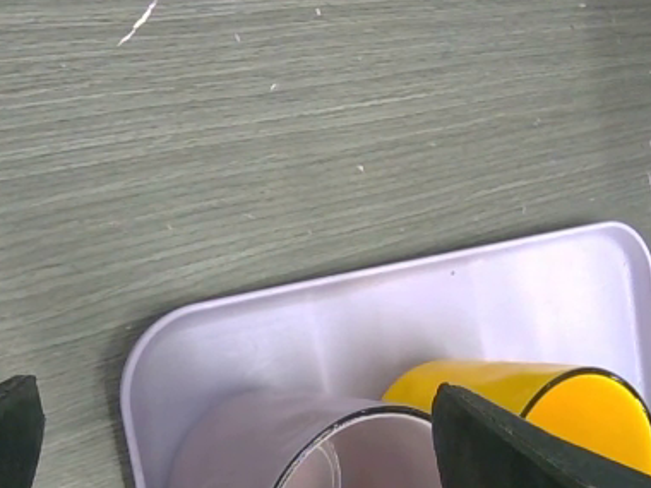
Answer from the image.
<question>Is 'go left' good advice for getting the gripper to the bright yellow mug, judging by the camera view?
A: no
B: yes</question>
<answer>A: no</answer>
<question>Judging by the camera image, is 'the gripper is not to the right of the bright yellow mug' false or true?
A: true
B: false</question>
<answer>A: true</answer>
